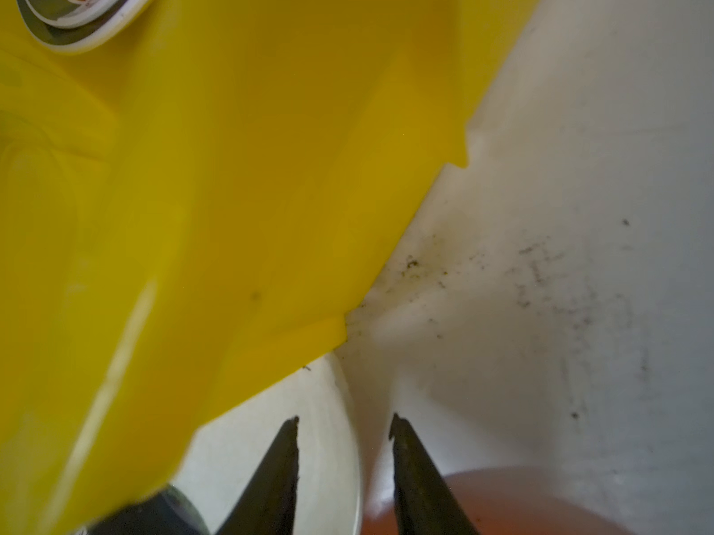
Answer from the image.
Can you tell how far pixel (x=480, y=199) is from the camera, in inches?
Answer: Around 4 in.
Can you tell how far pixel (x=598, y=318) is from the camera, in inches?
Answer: Around 4 in.
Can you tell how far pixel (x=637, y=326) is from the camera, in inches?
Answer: Around 3 in.
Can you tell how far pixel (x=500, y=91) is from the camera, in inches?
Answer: Around 4 in.
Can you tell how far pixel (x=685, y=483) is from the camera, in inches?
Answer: Around 3 in.
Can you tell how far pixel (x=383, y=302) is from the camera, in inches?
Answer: Around 5 in.
